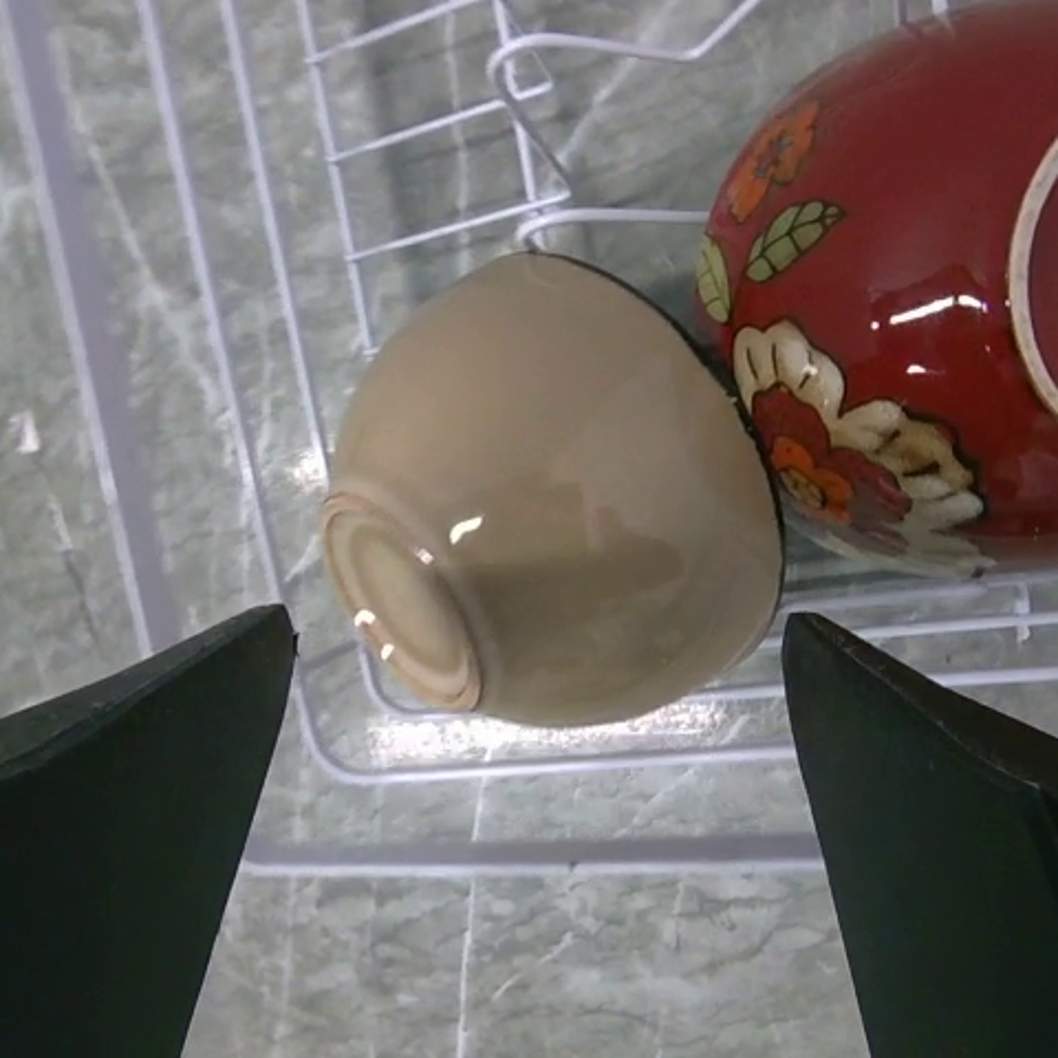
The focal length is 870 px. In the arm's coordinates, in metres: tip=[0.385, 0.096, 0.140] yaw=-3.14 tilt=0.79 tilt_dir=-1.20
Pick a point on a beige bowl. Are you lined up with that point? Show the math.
Beige bowl: pixel (554, 538)
Spot straight below the gripper: (558, 614)
Offset right in the picture ≈ -0.001 m
Offset up in the picture ≈ 0.014 m
Picture right, in the arm's axes = (cos(yaw), sin(yaw)) = (cos(-3.14), sin(-3.14)) = (-1.000, -0.002)
Picture up, in the arm's axes = (-sin(yaw), cos(yaw)) = (0.002, -1.000)
Move = offset right × picture right + offset up × picture up = -0.001 × (-1.000, -0.002) + 0.014 × (0.002, -1.000) = (0.001, -0.014) m
Target = tip + move = (0.385, 0.096) + (0.001, -0.014) = (0.386, 0.082) m
Distance to move = √(0.001² + (-0.014)²) = 0.014 m
Lined up (within 0.02 m)? 0.014 < 0.02, so yes
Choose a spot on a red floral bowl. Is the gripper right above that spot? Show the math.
Red floral bowl: pixel (975, 263)
Spot straight below the gripper: (558, 614)
Offset right in the picture ≈ 0.066 m
Offset up in the picture ≈ 0.059 m
Picture right, in the arm's axes = (cos(yaw), sin(yaw)) = (cos(-3.14), sin(-3.14)) = (-1.000, -0.002)
Picture up, in the arm's axes = (-sin(yaw), cos(yaw)) = (0.002, -1.000)
Move = offset right × picture right + offset up × picture up = 0.066 × (-1.000, -0.002) + 0.059 × (0.002, -1.000) = (-0.066, -0.059) m
Target = tip + move = (0.385, 0.096) + (-0.066, -0.059) = (0.319, 0.037) m
Distance to move = √((-0.066)² + (-0.059)²) = 0.089 m
Lined up (within 0.02 m)? 0.089 ≥ 0.02, so no
